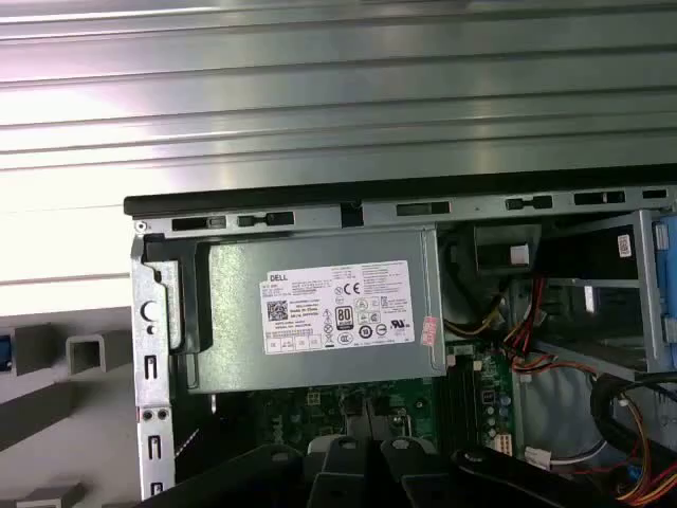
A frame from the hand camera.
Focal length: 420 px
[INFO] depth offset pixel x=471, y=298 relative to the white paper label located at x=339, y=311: 151 mm
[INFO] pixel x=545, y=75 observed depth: 385 mm
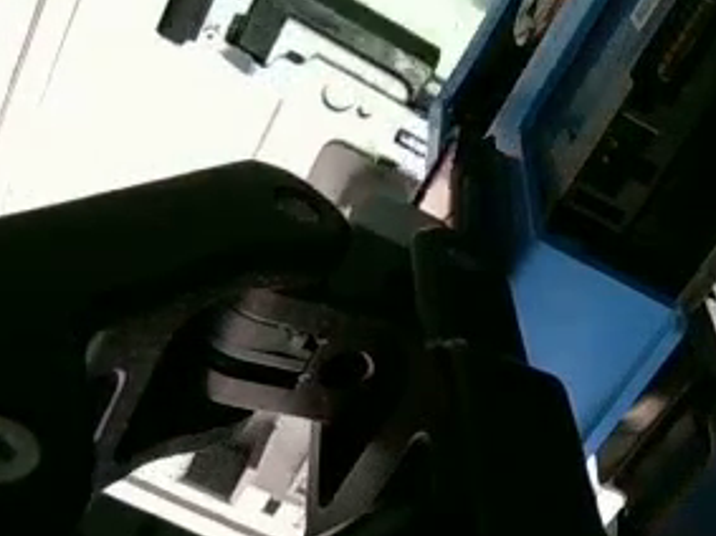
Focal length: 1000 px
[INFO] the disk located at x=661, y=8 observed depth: 127 mm
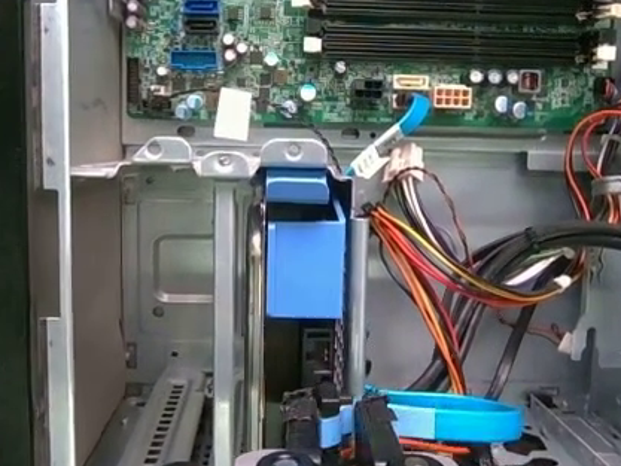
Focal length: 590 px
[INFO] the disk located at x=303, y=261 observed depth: 159 mm
